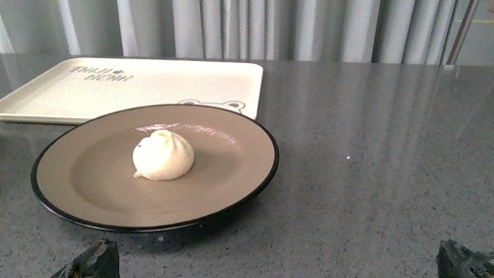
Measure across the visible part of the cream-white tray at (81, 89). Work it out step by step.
Physical size ≈ 38.4 cm
Edges: (14, 91), (259, 91)
Size in pixels = 259 − 14 = 245 px
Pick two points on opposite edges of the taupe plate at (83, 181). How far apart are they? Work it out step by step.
Physical size ≈ 21.5 cm
Edges: (31, 181), (278, 155)
Size in pixels = √((278 − 31)² + (181 − 155)²) = 248 px
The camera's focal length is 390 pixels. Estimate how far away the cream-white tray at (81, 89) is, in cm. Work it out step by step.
Distance = focal length × physical size / size in pixels = 390 × 38.4 / 245 = 61.1 cm
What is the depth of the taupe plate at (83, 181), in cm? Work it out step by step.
Distance = focal length × physical size / size in pixels = 390 × 21.5 / 248 = 33.8 cm
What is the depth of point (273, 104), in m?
0.602
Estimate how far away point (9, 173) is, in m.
0.430
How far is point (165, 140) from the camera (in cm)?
37.2
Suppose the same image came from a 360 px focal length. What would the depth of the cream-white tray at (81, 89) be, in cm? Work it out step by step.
Distance = focal length × physical size / size in pixels = 360 × 38.4 / 245 = 56.4 cm
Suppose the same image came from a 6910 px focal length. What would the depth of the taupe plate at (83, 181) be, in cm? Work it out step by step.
Distance = focal length × physical size / size in pixels = 6910 × 21.5 / 248 = 599.1 cm
